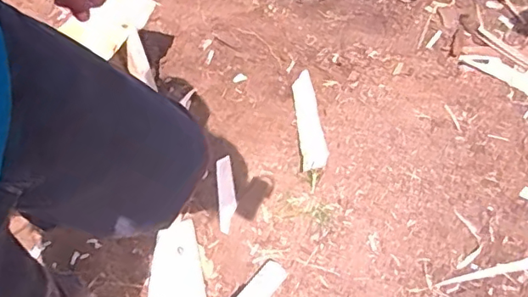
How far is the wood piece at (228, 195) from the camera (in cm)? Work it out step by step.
Endpoints: (224, 157), (228, 233)
Actual size ≈ 19.3 cm
Apparent size = √((228 - 224)² + (233 - 157)²) = 76 px
Focal length ≈ 520 px
Distance from the camera = focal length × actual size / apparent size = 520 × 19.3 / 76 = 132.1 cm
